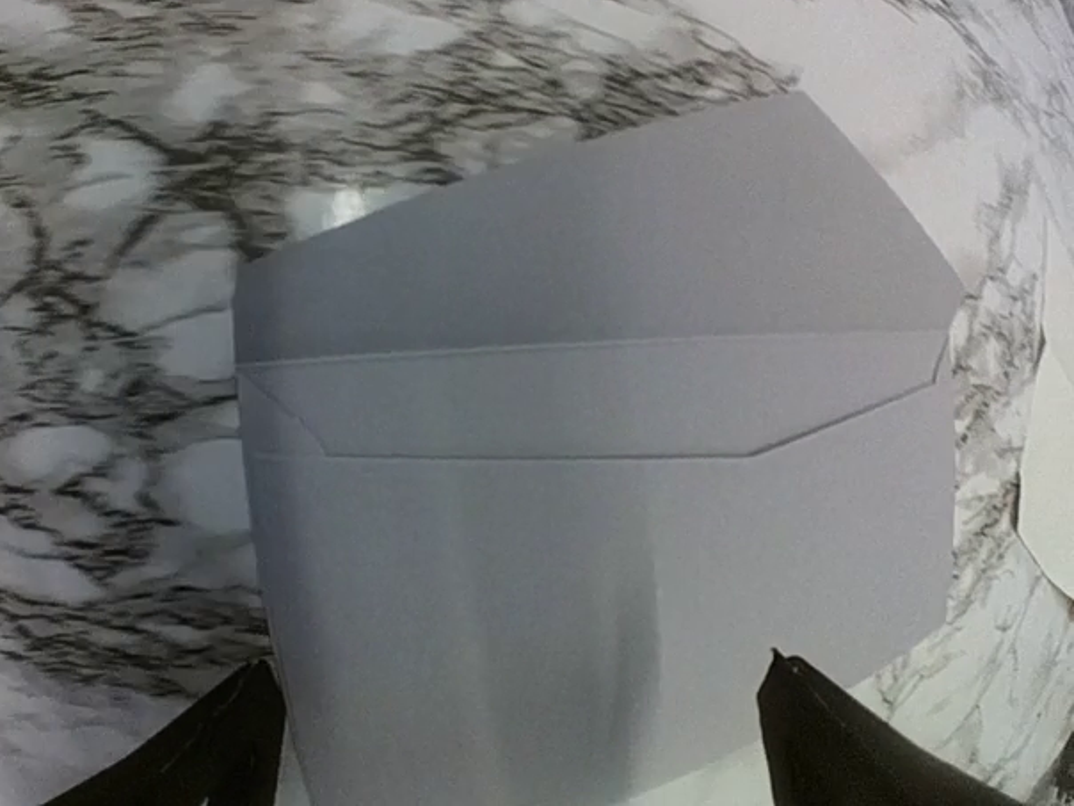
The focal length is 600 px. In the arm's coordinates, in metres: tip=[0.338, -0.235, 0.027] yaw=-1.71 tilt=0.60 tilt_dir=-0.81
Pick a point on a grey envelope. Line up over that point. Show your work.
Grey envelope: at (598, 413)
Where the gripper would land: (481, 660)
Offset right in the image ≈ 0.026 m
Offset up in the image ≈ 0.049 m
Image right, in the arm's axes = (cos(yaw), sin(yaw)) = (cos(-1.71), sin(-1.71)) = (-0.139, -0.990)
Image up, in the arm's axes = (-sin(yaw), cos(yaw)) = (0.990, -0.139)
Move = offset right * image right + offset up * image up = 0.026 * (-0.139, -0.990) + 0.049 * (0.990, -0.139) = (0.045, -0.033) m
New position = tip + move = (0.338, -0.235) + (0.045, -0.033) = (0.383, -0.268) m
Distance to move = sqrt(0.045^2 + (-0.033)^2) = 0.056 m
Lined up to begin with (within 0.02 m)? 0.056 >= 0.02, so no
